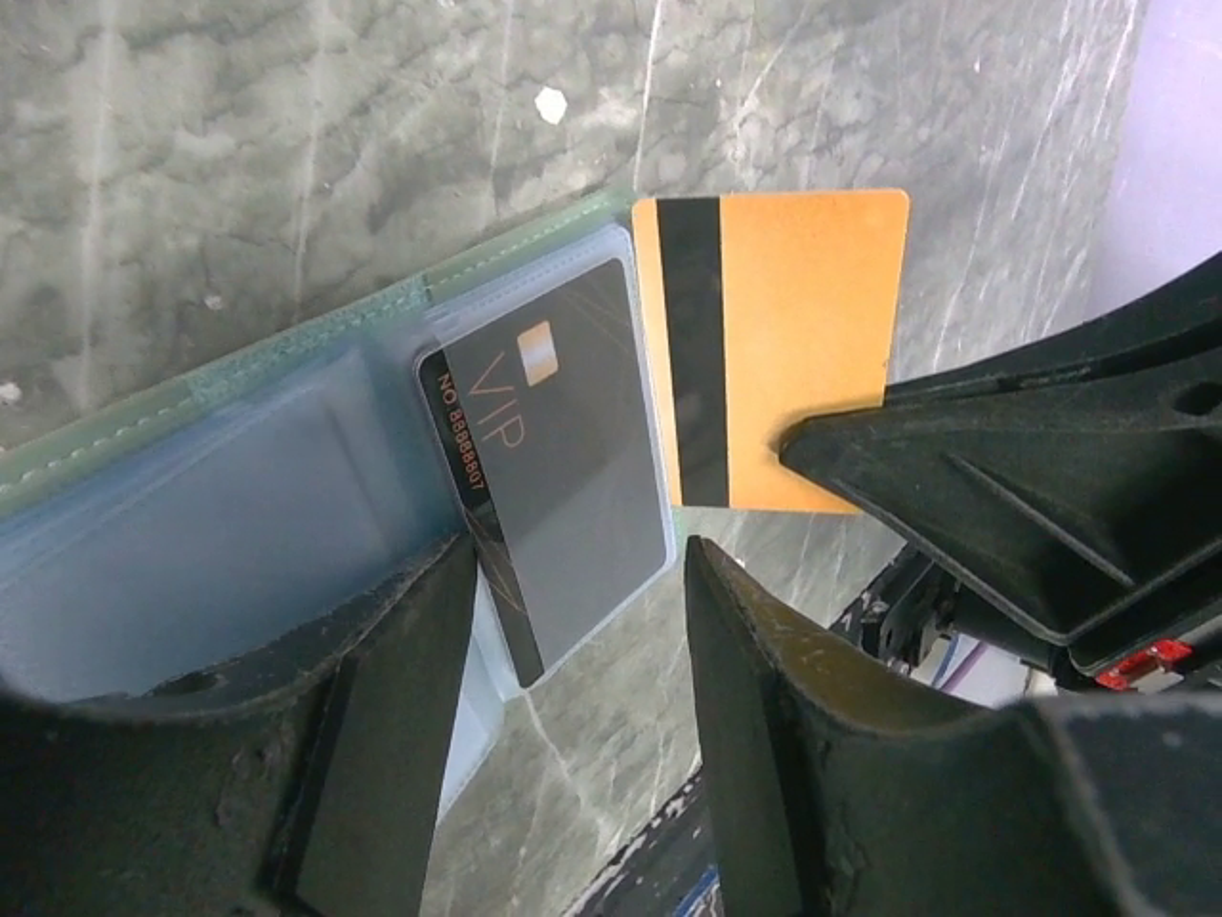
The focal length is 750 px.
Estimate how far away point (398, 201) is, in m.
0.13
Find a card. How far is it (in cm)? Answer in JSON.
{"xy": [770, 291], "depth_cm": 15.6}
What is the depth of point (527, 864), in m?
0.21
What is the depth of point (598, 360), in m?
0.16
